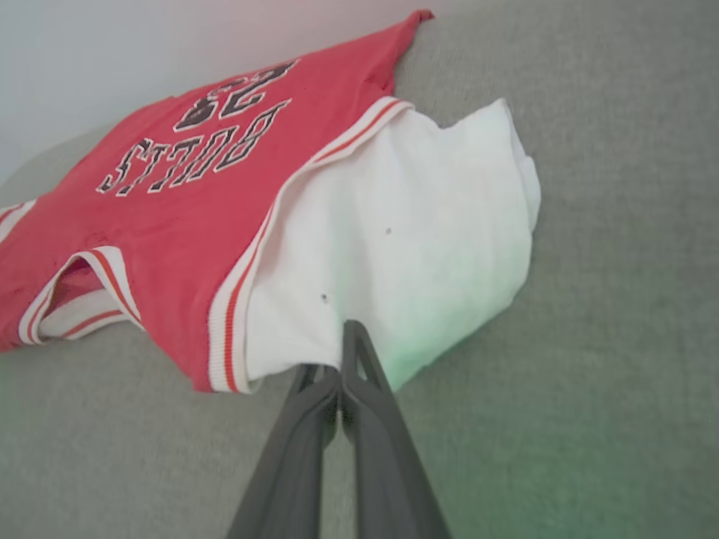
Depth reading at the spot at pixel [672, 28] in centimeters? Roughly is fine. 18
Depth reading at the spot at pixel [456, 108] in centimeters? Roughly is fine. 20
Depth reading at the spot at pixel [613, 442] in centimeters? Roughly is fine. 12
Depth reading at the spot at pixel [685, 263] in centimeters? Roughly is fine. 13
